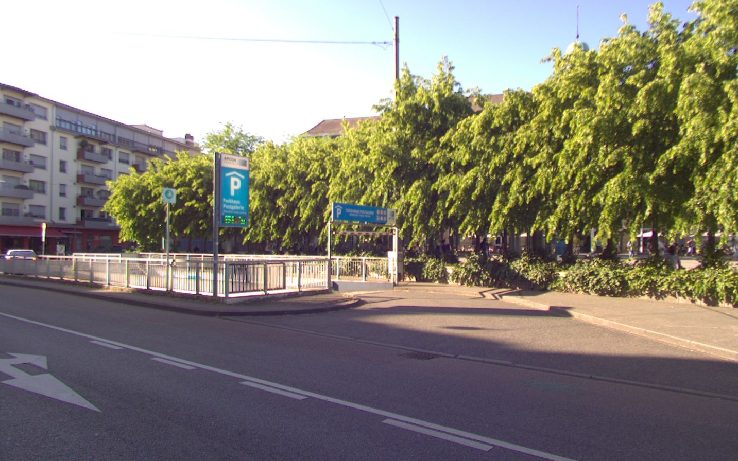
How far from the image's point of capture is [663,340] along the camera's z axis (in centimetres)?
892

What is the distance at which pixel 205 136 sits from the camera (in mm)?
52554

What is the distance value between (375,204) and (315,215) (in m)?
6.02

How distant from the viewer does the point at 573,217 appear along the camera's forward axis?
15.1 m

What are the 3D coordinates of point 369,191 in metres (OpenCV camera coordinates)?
(0.02, -1.64, 22.44)

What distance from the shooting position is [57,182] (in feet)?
197

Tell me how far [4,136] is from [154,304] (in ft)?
168

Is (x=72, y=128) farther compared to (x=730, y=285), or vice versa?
(x=72, y=128)

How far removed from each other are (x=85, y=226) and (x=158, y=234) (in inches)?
1417

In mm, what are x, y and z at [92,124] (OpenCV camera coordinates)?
(-35888, -13342, 65247)

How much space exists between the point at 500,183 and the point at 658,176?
5082 mm

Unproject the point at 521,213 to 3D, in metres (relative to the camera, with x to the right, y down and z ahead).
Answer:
(4.83, -0.53, 16.58)

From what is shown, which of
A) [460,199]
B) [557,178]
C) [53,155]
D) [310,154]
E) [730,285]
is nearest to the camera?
[730,285]

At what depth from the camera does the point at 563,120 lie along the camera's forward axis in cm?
1391

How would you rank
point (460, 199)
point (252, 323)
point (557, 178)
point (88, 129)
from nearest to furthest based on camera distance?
point (252, 323)
point (557, 178)
point (460, 199)
point (88, 129)

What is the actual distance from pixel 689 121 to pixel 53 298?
18.4m

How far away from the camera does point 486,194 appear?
1698 centimetres

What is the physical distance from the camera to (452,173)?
19130mm

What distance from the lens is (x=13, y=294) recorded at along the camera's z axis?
17.1 meters

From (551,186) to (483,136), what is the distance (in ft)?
10.2

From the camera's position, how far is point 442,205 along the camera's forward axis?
1838 centimetres

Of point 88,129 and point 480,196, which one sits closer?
point 480,196

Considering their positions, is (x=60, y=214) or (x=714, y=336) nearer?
(x=714, y=336)
